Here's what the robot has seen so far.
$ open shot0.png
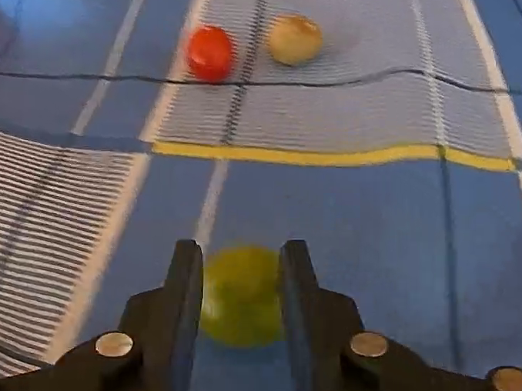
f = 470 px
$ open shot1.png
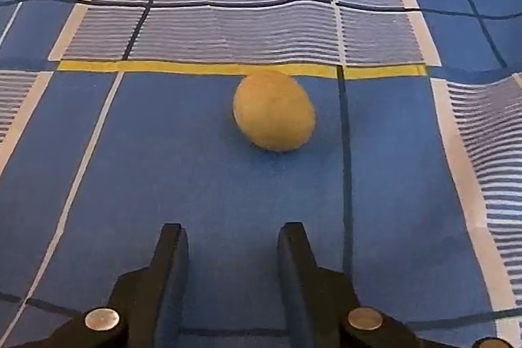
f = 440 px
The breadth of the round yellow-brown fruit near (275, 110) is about 0.03 m.
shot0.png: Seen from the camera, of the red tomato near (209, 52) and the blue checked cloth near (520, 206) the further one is the red tomato.
